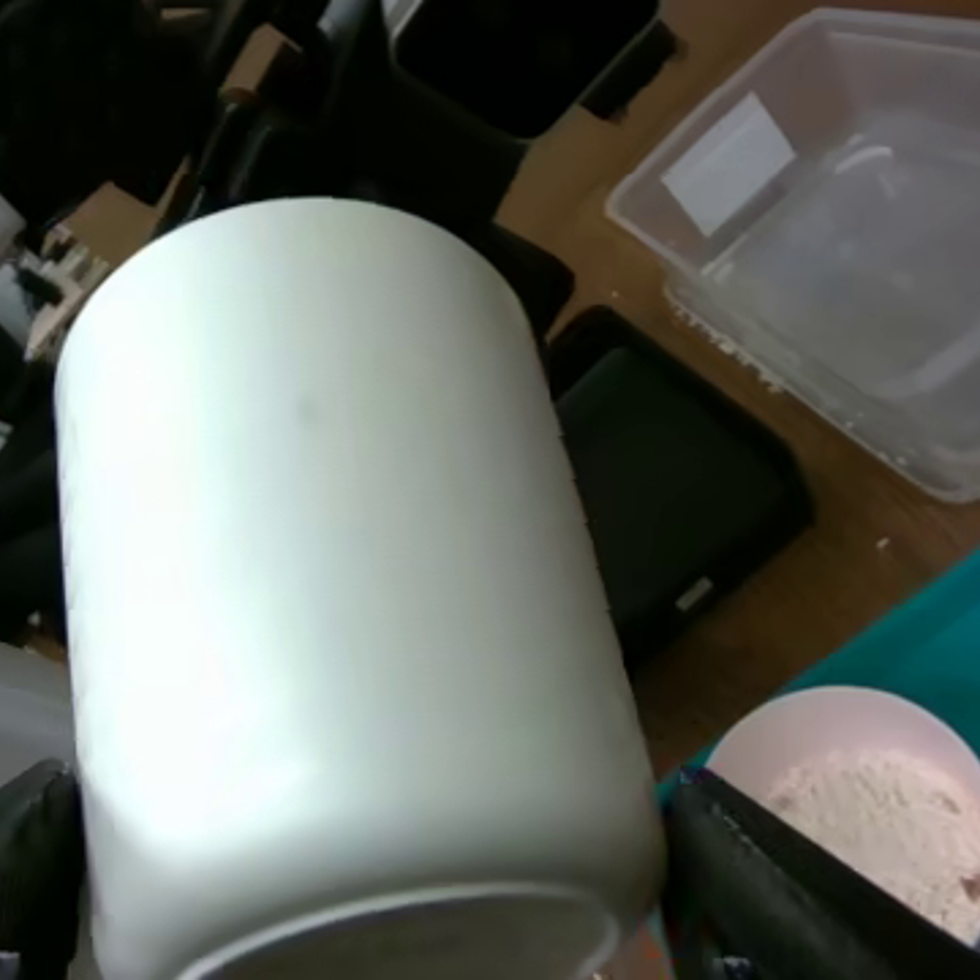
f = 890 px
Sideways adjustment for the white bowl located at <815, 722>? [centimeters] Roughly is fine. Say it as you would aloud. Right: nineteen centimetres
